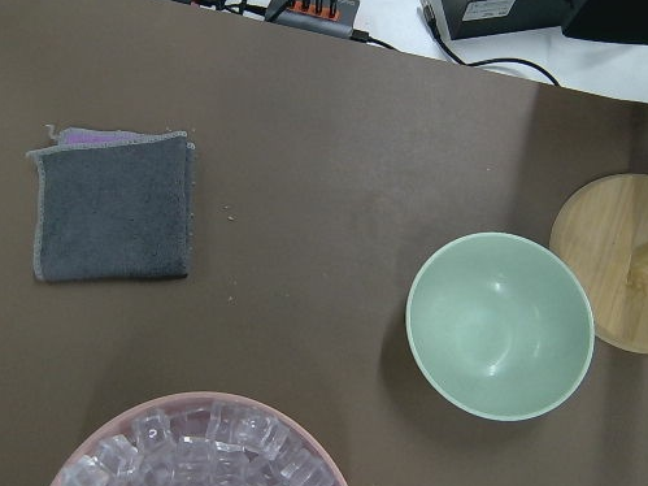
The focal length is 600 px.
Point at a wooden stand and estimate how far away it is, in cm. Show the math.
Pixel: (643, 244)
Edge pixels: (638, 176), (638, 351)
Size in pixels = 351 − 176 = 175 px
True size ≈ 14.8 cm
Depth = focal length × true size ÷ size in pixels = 600 × 14.8 ÷ 175 = 50.7 cm
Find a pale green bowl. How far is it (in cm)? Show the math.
Pixel: (499, 319)
Edge pixels: (499, 233), (499, 420)
Size in pixels = 420 − 233 = 187 px
True size ≈ 13.4 cm
Depth = focal length × true size ÷ size in pixels = 600 × 13.4 ÷ 187 = 43.0 cm
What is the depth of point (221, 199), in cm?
50.9
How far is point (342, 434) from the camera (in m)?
0.461
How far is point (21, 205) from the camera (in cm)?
50.5
